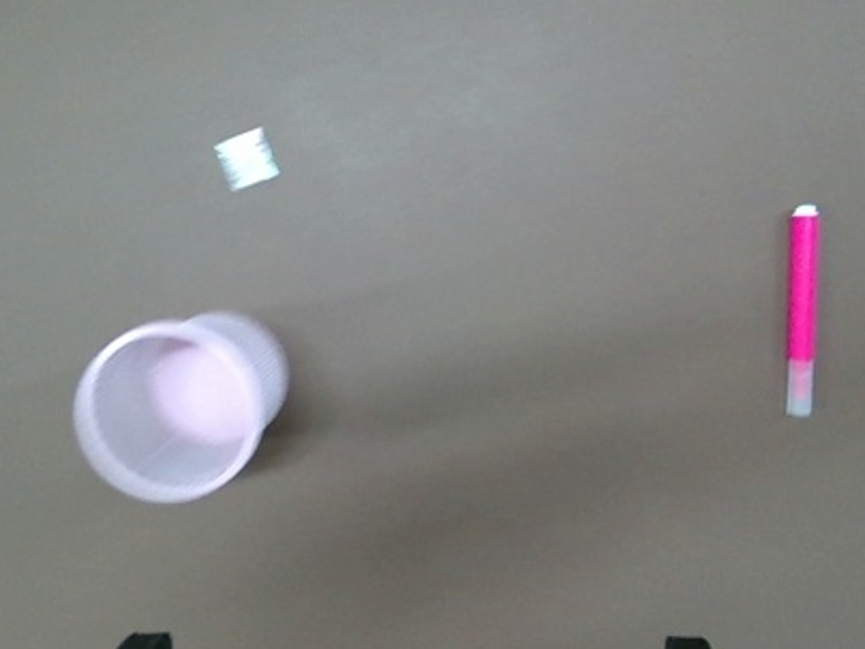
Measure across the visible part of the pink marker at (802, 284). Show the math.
Real size ~ 13.4 cm
Edge pixels: (799, 416), (805, 206)
Size in the image = sqrt((805 - 799)**2 + (416 - 206)**2) = 210 px
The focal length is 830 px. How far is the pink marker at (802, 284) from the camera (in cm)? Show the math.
Distance = focal length * real size / size in the image = 830 * 13.4 / 210 = 53.0 cm
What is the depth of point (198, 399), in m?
0.508
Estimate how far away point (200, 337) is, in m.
0.415
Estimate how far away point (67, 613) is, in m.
0.531
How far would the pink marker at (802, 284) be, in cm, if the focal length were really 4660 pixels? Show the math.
Distance = focal length * real size / size in the image = 4660 * 13.4 / 210 = 297.4 cm
